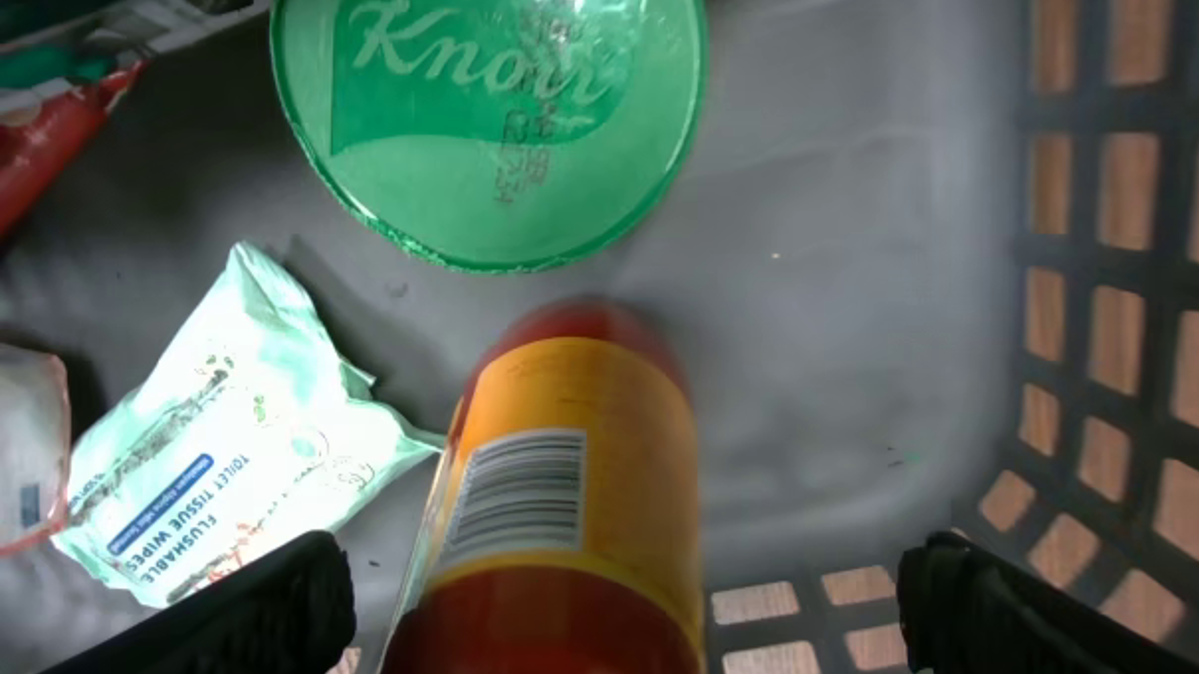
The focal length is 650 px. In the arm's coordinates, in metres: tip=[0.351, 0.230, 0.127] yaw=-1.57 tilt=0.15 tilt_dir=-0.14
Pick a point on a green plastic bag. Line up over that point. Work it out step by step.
Green plastic bag: pixel (248, 449)
Going straight down, the gripper lands at: (629, 566)
Error right in the picture ≈ -0.107 m
Error up in the picture ≈ -0.025 m, after correcting for the viewing angle (in raw pixels, the point is above the landing spot)
Picture right, in the arm's axes = (cos(yaw), sin(yaw)) = (cos(-1.57), sin(-1.57)) = (0.001, -1.000)
Picture up, in the arm's axes = (-sin(yaw), cos(yaw)) = (1.000, 0.001)
Move = error right × picture right + error up × picture up = -0.107 × (0.001, -1.000) + (-0.025) × (1.000, 0.001) = (-0.025, 0.107) m
Goal = tip + move = (0.351, 0.230) + (-0.025, 0.107) = (0.326, 0.337) m
Distance to move = √((-0.025)² + 0.107²) = 0.110 m
Lined up already (within 0.02 m)? 0.110 ≥ 0.02, so no
